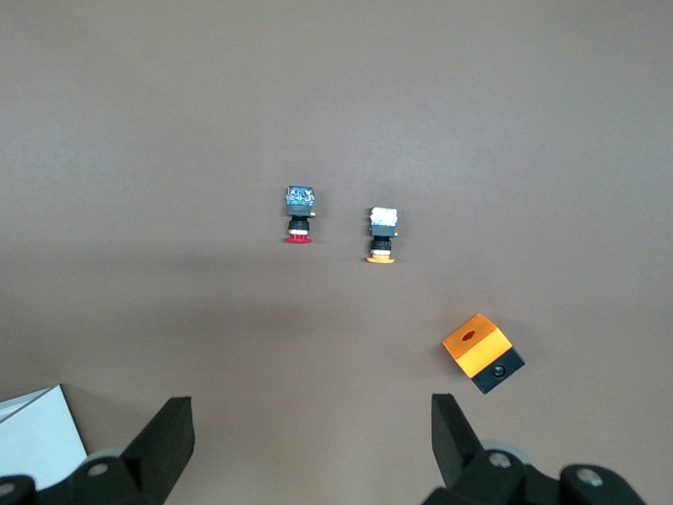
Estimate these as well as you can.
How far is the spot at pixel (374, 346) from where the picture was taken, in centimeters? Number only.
62
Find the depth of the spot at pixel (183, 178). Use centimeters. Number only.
58
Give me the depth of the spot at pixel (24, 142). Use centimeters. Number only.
57
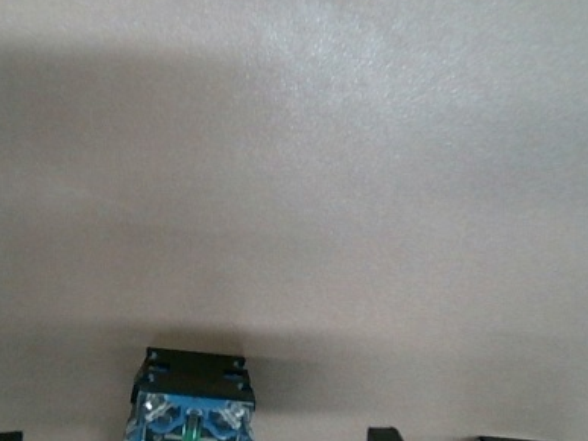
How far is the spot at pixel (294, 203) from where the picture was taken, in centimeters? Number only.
18
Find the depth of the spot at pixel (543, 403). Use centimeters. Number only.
21
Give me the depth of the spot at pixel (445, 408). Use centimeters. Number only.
20
